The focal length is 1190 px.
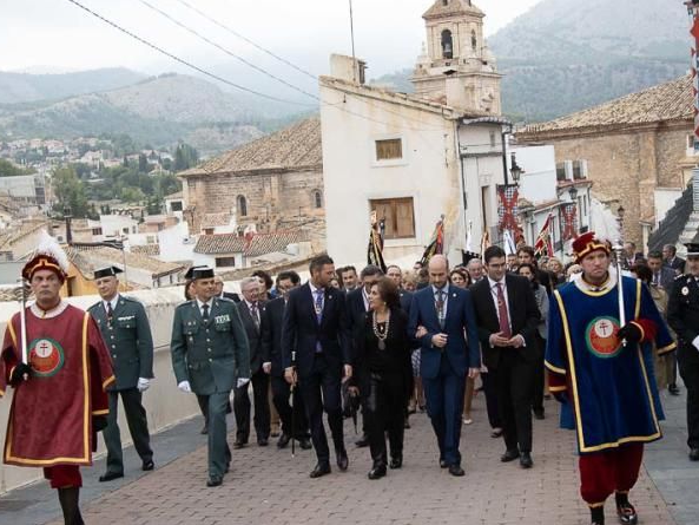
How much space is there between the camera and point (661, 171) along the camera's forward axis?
215ft

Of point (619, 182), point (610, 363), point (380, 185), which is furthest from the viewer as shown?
point (619, 182)

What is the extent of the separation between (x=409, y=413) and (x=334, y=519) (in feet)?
20.2

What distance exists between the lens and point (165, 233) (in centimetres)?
7255

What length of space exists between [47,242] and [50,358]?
0.82 m

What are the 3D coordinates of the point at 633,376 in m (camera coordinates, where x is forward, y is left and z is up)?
(7.62, -1.83, -0.73)

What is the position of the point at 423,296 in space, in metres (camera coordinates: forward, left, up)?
(10.26, -0.64, -0.29)

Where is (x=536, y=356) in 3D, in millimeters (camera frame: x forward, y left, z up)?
(11459, -1809, -910)

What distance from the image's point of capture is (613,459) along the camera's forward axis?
25.1 feet

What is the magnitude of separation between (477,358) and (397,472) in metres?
1.21

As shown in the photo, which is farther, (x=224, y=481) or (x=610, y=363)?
(x=224, y=481)

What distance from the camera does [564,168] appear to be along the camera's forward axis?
220 feet

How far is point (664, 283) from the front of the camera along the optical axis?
1705 cm

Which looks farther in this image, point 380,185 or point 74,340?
point 380,185

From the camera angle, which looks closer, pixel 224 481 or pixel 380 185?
pixel 224 481

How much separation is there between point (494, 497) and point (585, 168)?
198 ft

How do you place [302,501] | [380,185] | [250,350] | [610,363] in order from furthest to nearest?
[380,185], [250,350], [302,501], [610,363]

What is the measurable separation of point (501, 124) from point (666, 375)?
30.6 meters

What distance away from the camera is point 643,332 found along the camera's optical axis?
24.6 feet

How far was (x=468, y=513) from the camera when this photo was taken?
8338mm

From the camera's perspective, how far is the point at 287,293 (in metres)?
11.6

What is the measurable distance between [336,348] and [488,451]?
190 cm

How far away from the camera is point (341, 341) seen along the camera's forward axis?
10.4 metres
